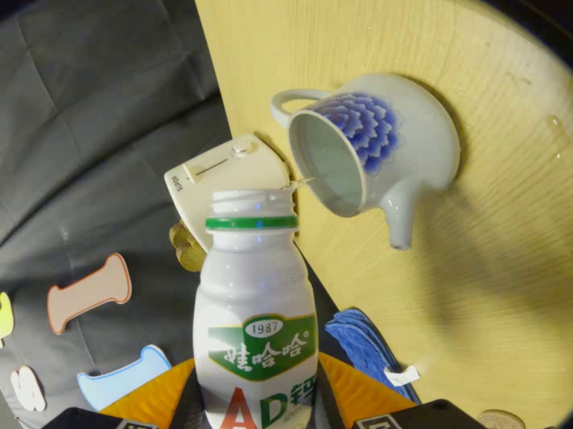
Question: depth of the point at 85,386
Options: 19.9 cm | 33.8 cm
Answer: 33.8 cm

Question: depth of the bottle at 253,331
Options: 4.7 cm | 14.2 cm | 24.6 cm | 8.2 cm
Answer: 8.2 cm

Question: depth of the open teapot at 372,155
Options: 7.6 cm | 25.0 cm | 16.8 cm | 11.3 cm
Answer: 11.3 cm

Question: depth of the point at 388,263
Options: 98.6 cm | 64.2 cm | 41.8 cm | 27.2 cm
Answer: 27.2 cm

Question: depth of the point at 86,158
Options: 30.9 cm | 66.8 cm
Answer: 66.8 cm

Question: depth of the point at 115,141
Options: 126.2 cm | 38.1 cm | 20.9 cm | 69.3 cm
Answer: 69.3 cm

